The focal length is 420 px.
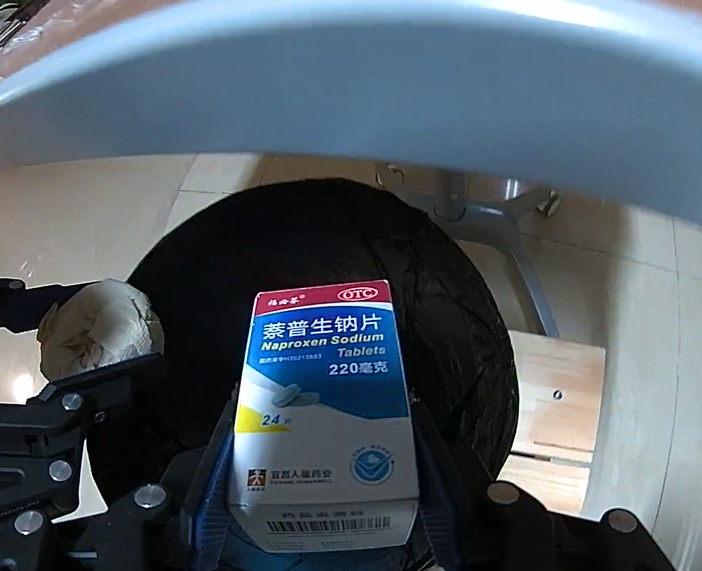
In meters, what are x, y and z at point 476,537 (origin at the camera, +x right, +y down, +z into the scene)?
(0.025, 0.047, 0.066)

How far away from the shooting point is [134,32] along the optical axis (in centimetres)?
6.7

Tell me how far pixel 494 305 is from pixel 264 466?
0.435 feet

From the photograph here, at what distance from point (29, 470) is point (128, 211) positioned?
1169 millimetres

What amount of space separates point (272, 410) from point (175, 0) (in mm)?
150

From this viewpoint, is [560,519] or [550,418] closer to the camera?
[560,519]

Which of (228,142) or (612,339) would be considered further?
(612,339)

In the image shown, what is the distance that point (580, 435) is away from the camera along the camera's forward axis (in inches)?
14.23

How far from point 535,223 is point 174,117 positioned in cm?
97.9

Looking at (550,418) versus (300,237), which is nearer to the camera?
(300,237)

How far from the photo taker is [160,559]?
0.058 m

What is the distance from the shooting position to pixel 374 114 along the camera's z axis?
7.1 centimetres

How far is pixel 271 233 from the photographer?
248mm

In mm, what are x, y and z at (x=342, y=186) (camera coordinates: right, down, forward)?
(-4, -55, 228)

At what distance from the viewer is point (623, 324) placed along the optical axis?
0.783 metres

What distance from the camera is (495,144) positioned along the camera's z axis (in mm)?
68

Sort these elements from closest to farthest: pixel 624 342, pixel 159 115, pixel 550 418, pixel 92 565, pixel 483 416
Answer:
pixel 92 565
pixel 159 115
pixel 483 416
pixel 550 418
pixel 624 342

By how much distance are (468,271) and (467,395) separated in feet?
0.191

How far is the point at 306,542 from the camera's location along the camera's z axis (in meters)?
0.099

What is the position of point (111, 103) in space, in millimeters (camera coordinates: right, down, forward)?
(-58, -46, 84)

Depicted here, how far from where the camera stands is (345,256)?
0.779ft

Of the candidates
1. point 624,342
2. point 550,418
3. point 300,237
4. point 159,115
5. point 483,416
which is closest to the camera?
point 159,115

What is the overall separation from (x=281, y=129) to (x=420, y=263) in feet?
0.467
